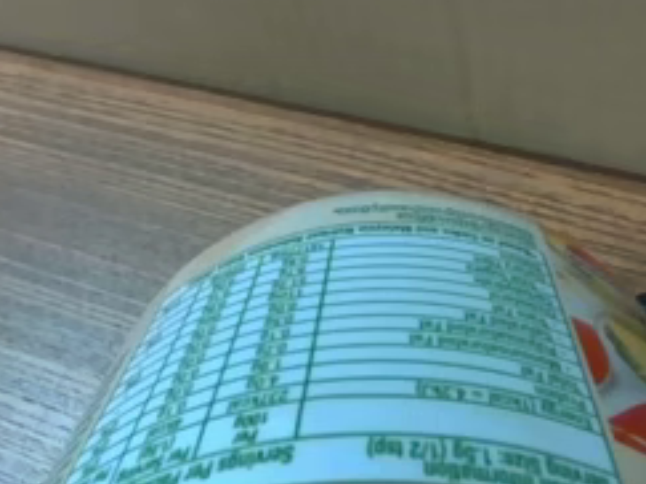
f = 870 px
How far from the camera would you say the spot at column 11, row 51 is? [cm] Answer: I'd estimate 31.7 cm.
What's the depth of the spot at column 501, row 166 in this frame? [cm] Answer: Roughly 24.5 cm from the viewpoint.
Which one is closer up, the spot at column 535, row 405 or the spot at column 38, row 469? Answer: The nearer one is the spot at column 535, row 405.
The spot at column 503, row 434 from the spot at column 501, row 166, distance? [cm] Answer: Around 19.1 cm.
